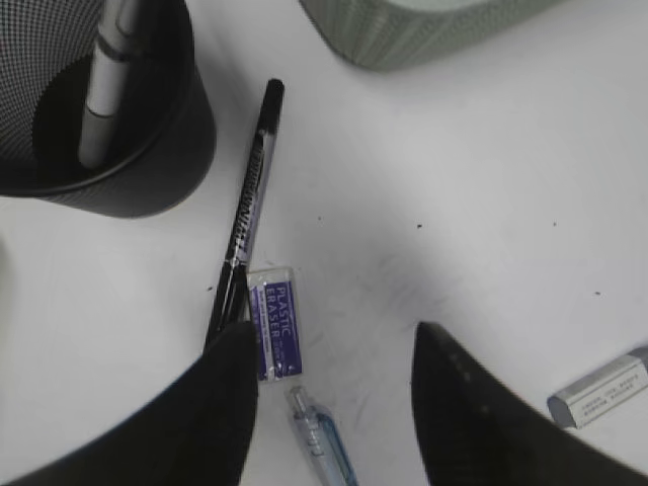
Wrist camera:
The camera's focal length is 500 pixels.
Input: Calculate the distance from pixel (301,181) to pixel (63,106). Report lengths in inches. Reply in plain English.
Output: The direct distance between pixel (301,181) and pixel (63,106) works out to 4 in.
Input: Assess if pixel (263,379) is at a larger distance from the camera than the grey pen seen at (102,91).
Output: yes
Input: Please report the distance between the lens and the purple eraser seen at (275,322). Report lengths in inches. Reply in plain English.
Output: The purple eraser seen at (275,322) lies at roughly 9 in from the camera.
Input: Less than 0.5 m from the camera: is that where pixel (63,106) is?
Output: yes
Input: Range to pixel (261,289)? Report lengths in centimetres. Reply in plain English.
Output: From the lens, pixel (261,289) is about 23 cm away.
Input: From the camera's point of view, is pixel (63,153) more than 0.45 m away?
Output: no
